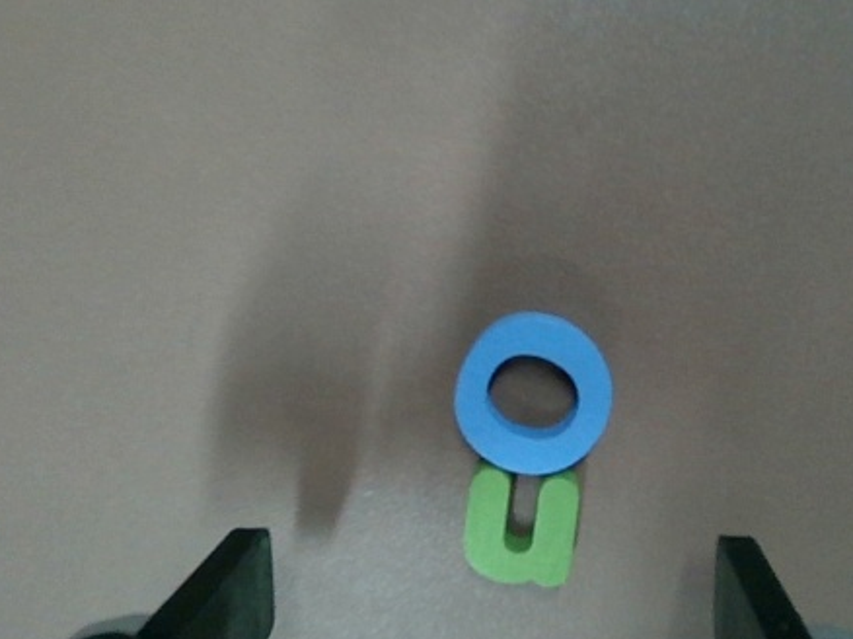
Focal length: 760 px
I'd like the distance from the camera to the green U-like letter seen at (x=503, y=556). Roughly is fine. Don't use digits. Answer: Sixteen centimetres
